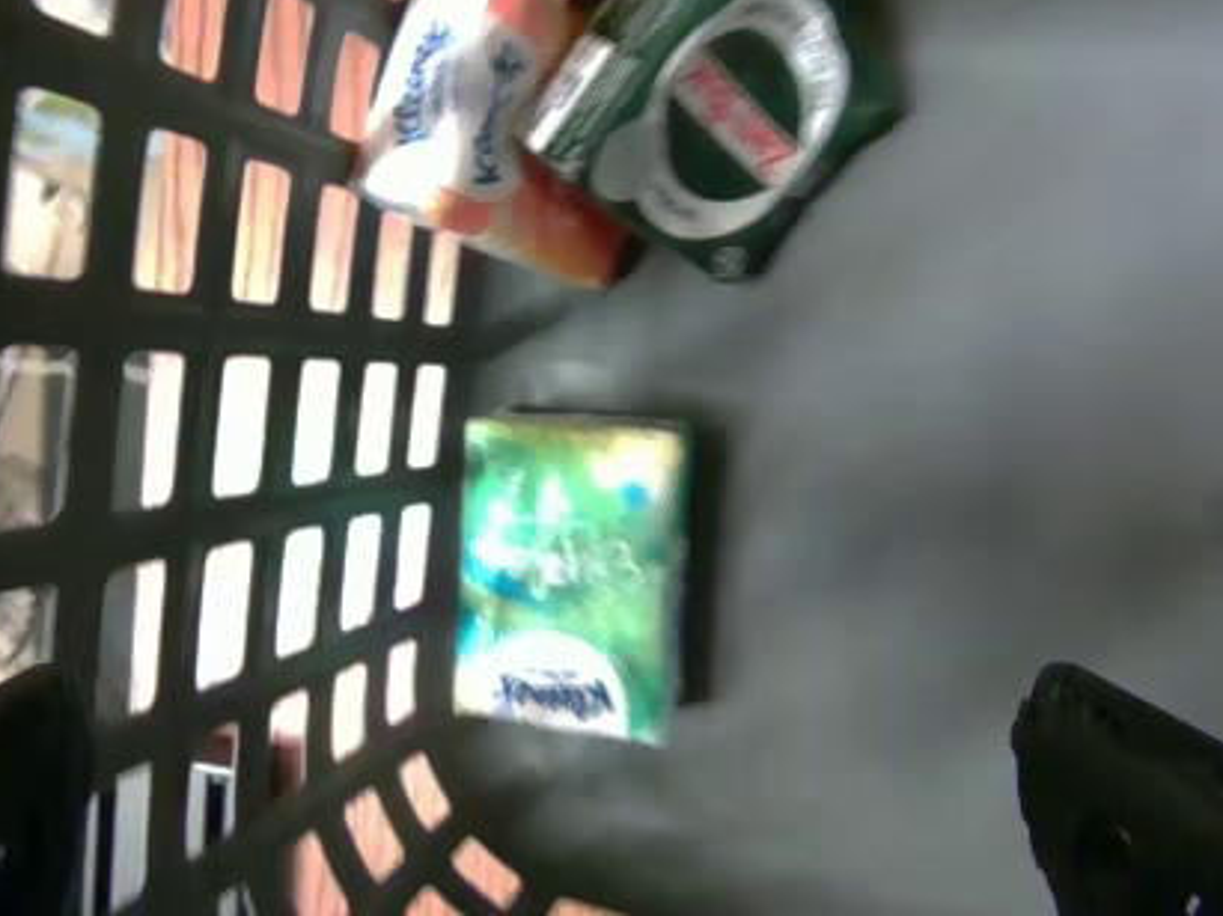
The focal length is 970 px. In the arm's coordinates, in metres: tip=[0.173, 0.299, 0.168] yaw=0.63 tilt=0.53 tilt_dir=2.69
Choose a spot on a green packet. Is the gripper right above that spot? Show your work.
Green packet: at (724, 87)
Spot straight below the gripper: (691, 531)
Error right in the image: about 0.009 m
Error up in the image: about 0.095 m
Image right, in the arm's axes = (cos(yaw), sin(yaw)) = (cos(0.63), sin(0.63)) = (0.808, 0.589)
Image up, in the arm's axes = (-sin(yaw), cos(yaw)) = (-0.589, 0.808)
Move = error right * image right + error up * image up = 0.009 * (0.808, 0.589) + 0.095 * (-0.589, 0.808) = (-0.049, 0.082) m
New position = tip + move = (0.173, 0.299) + (-0.049, 0.082) = (0.124, 0.381) m
Distance to move = sqrt((-0.049)^2 + 0.082^2) = 0.096 m
Lined up (within 0.02 m)? 0.096 >= 0.02, so no
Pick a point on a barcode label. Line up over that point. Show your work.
Barcode label: at (590, 49)
Spot straight below the gripper: (691, 531)
Error right in the image: about -0.016 m
Error up in the image: about 0.100 m
Image right, in the arm's axes = (cos(yaw), sin(yaw)) = (cos(0.63), sin(0.63)) = (0.808, 0.589)
Image up, in the arm's axes = (-sin(yaw), cos(yaw)) = (-0.589, 0.808)
Move = error right * image right + error up * image up = -0.016 * (0.808, 0.589) + 0.100 * (-0.589, 0.808) = (-0.072, 0.071) m
New position = tip + move = (0.173, 0.299) + (-0.072, 0.071) = (0.101, 0.370) m
Distance to move = sqrt((-0.072)^2 + 0.071^2) = 0.101 m
Lined up before moving (within 0.02 m)? 0.101 >= 0.02, so no
